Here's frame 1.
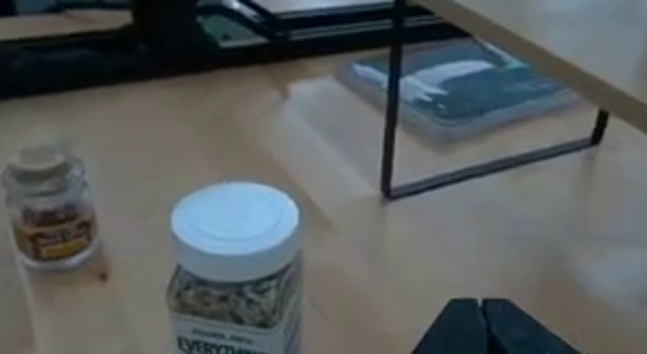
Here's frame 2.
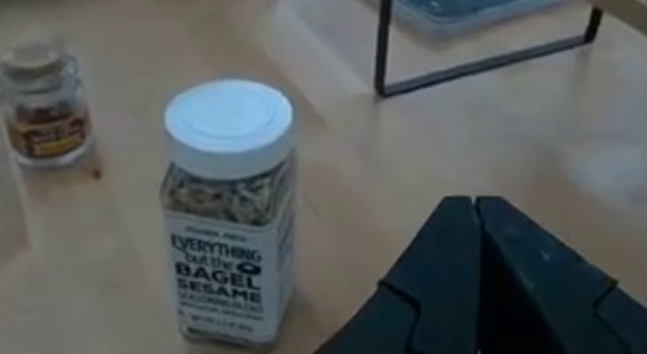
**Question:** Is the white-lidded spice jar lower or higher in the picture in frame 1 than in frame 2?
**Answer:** Lower.

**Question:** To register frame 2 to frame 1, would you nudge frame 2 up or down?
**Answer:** Down.

